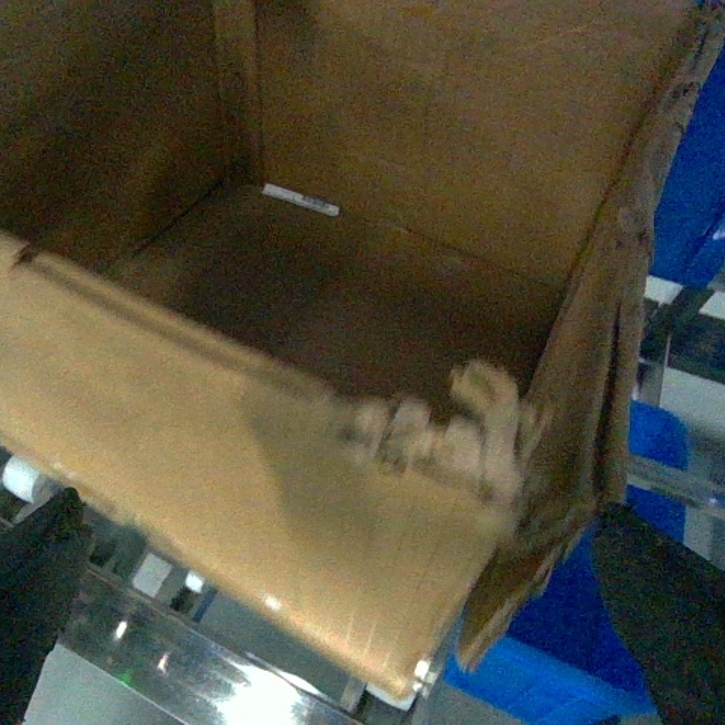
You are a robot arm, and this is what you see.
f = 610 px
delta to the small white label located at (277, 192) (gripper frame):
left 2.0 cm / down 4.8 cm / forward 42.7 cm
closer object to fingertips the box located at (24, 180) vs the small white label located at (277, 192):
the box
